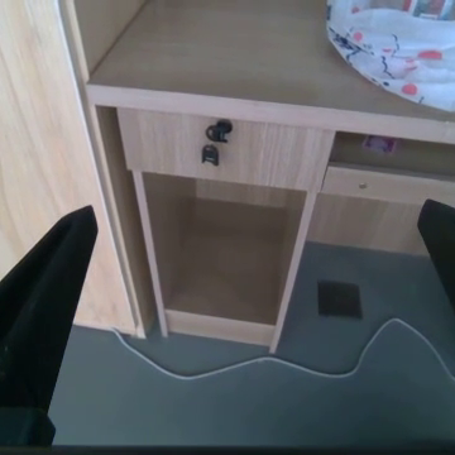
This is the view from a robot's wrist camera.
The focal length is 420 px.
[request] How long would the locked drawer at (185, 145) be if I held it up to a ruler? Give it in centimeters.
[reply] 28cm
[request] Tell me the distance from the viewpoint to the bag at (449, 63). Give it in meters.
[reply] 0.50m
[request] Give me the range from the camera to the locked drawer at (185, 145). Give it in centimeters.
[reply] 58cm
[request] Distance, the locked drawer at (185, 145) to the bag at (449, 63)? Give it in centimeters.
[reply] 34cm
